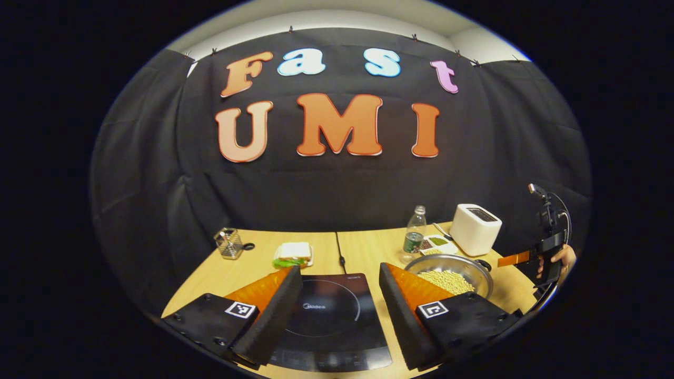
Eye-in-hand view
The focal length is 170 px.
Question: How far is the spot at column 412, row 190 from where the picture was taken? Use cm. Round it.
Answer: 71 cm

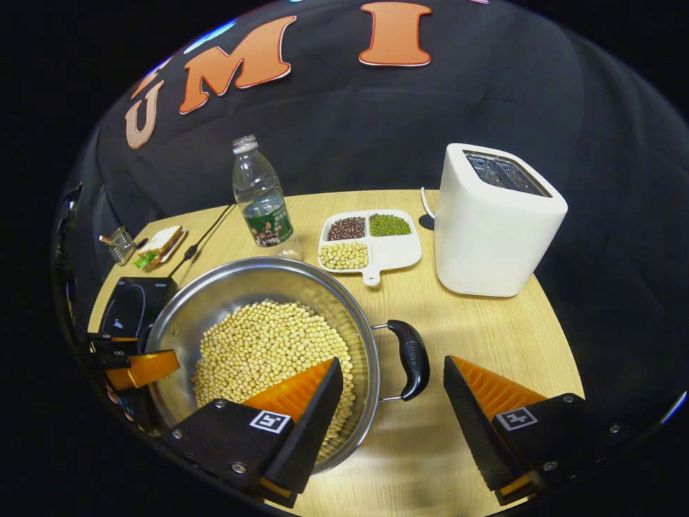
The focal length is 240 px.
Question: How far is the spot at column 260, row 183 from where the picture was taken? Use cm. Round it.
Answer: 24 cm

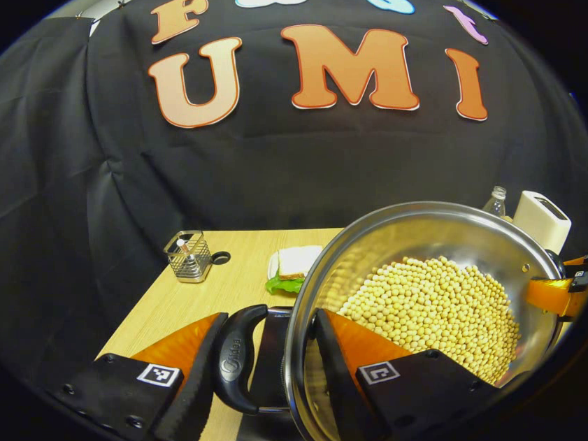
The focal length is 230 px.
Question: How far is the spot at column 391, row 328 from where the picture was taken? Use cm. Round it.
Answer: 15 cm

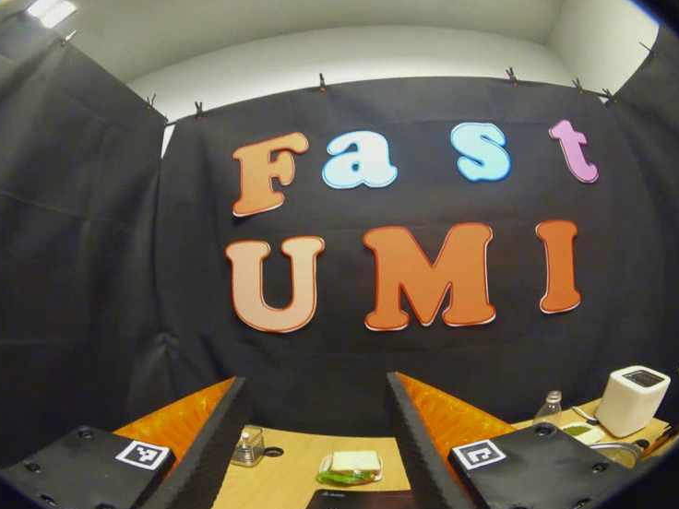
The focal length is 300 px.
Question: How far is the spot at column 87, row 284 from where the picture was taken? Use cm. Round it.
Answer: 53 cm

